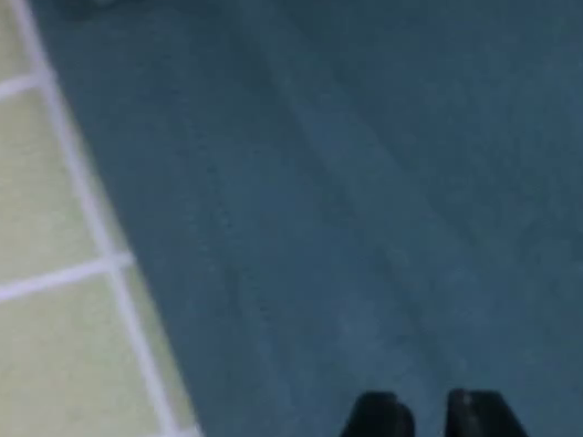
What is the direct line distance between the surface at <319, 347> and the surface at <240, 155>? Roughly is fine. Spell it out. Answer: Four centimetres.
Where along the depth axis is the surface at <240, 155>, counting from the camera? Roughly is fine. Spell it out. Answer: Nineteen centimetres.
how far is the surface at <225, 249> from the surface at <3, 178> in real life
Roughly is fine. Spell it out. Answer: Five centimetres.
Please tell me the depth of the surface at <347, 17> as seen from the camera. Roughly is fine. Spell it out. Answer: Eighteen centimetres.
